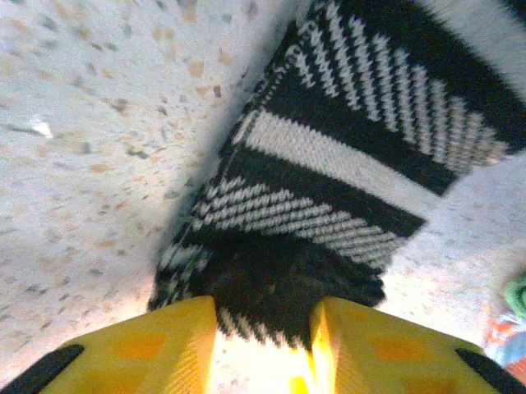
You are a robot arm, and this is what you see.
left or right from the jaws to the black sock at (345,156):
Right
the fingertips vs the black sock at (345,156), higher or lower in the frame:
Lower
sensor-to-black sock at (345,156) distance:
9.4 cm
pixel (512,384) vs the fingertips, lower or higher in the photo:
Lower
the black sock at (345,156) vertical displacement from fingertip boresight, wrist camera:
4.1 cm up
